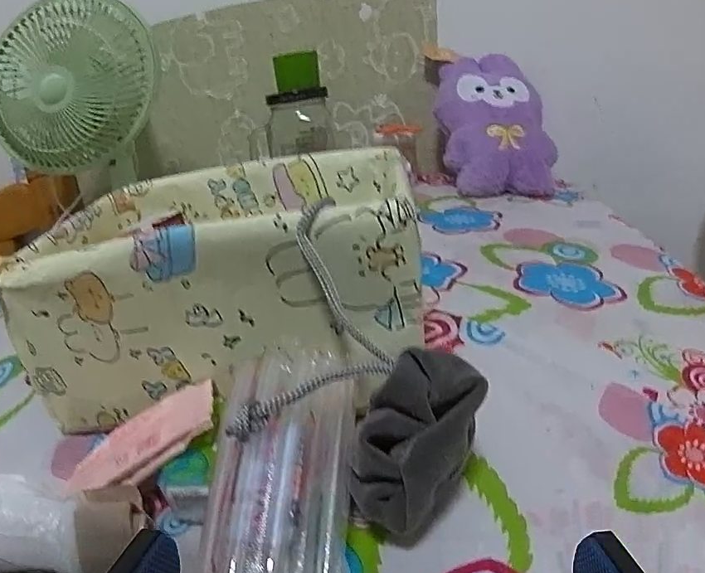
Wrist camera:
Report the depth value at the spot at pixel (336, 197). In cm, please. 32.8
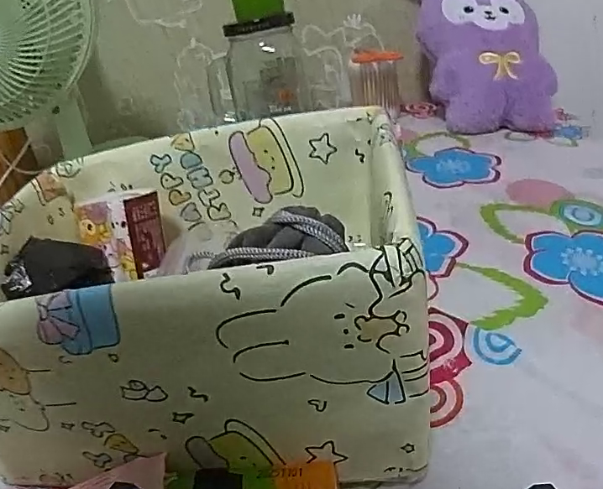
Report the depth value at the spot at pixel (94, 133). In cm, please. 68.0
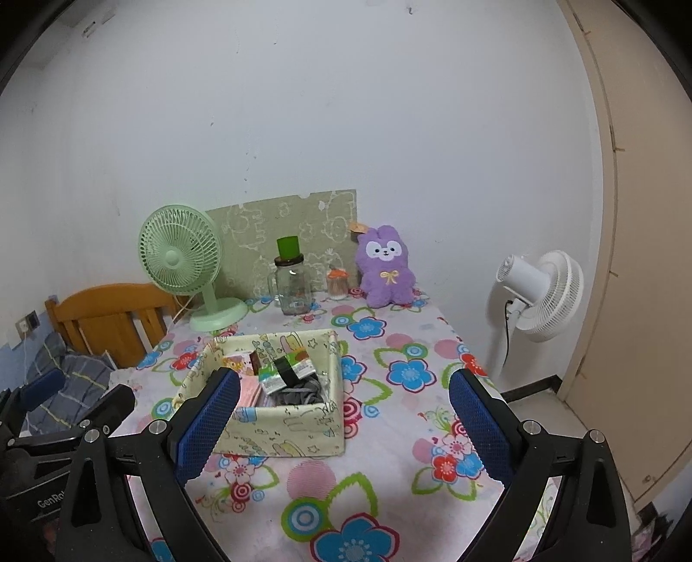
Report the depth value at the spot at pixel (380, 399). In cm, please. 37.1
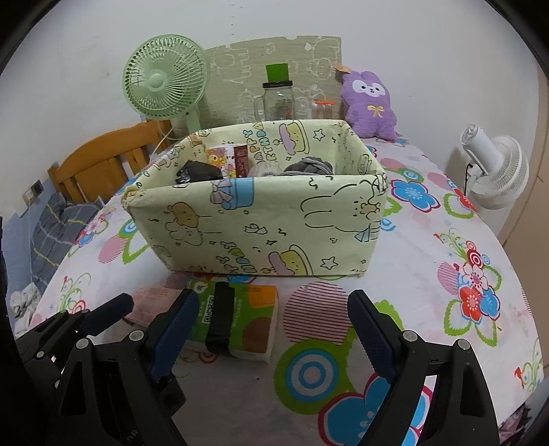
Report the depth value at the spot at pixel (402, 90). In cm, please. 44.2
